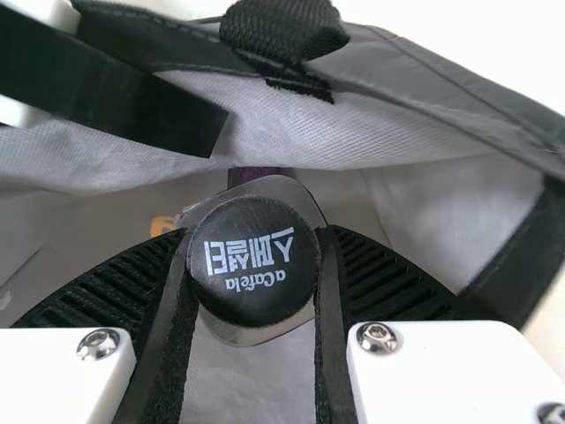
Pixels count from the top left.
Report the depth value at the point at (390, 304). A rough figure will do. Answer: 0.08m
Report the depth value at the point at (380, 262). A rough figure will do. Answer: 0.09m
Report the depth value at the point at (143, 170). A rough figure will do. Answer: 0.16m
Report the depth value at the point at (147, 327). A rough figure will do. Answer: 0.07m
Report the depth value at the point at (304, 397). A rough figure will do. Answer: 0.21m
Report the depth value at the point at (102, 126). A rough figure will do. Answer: 0.11m
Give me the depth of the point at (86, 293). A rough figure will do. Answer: 0.08m
